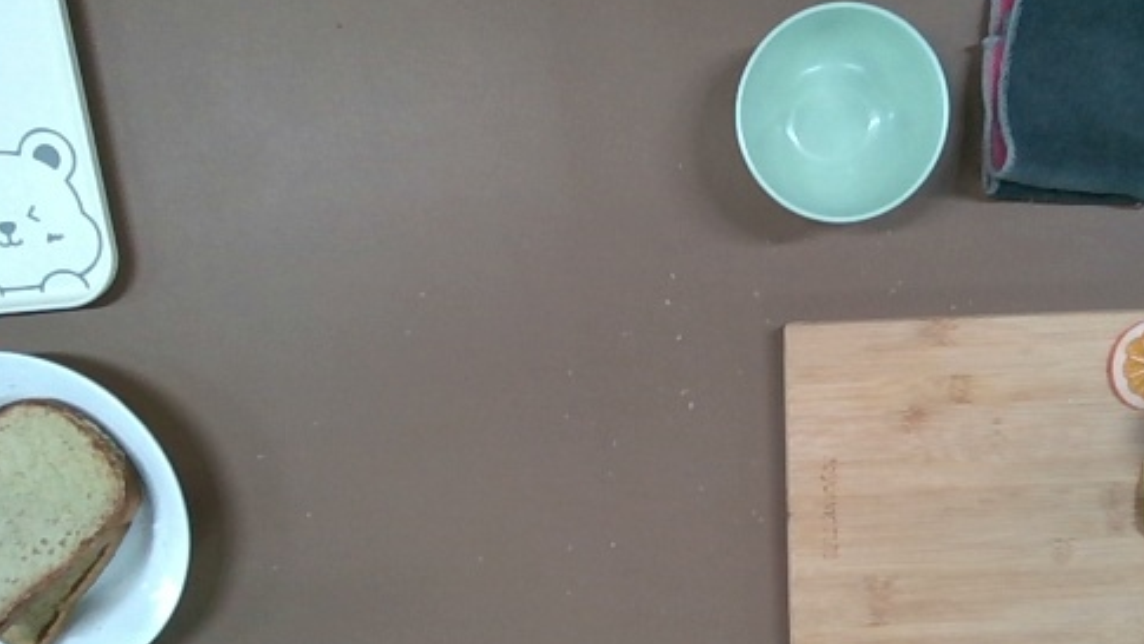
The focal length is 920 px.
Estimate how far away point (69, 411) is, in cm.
57.1
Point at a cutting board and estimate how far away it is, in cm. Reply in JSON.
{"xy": [965, 451], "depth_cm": 58.8}
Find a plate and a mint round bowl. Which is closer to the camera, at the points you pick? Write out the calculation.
Plate: at (128, 609), depth ≈ 60.4 cm
Mint round bowl: at (840, 114), depth ≈ 54.6 cm
Comparison: 54.6 < 60.4
Closer: mint round bowl
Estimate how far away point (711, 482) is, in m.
0.608
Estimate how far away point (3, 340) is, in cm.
59.6
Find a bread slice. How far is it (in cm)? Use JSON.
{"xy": [38, 487], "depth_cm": 56.4}
